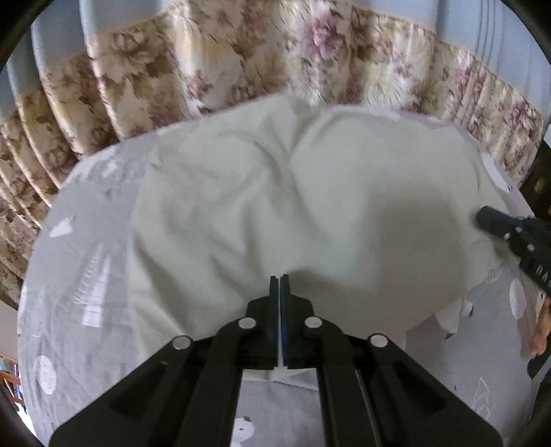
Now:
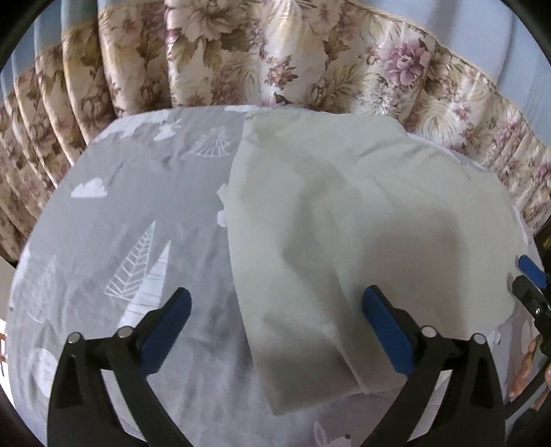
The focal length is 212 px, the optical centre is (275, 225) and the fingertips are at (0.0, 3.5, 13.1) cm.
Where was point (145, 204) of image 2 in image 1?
[95, 231]
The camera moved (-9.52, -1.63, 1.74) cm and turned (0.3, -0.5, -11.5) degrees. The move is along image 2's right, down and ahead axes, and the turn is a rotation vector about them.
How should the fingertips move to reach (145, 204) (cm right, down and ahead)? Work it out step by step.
Same point in image 1: (95, 231)
Lens distortion: too large to triangulate
Depth by eye ≈ 18.1 cm
Right of the camera ≈ -12.8 cm
Down from the camera ≈ -2.1 cm
Offset = (right, down, depth) - fingertips = (-12.8, -2.1, 18.1) - (0.0, 3.5, 13.1) = (-12.8, -5.6, 5.0) cm
Between the fingers? no
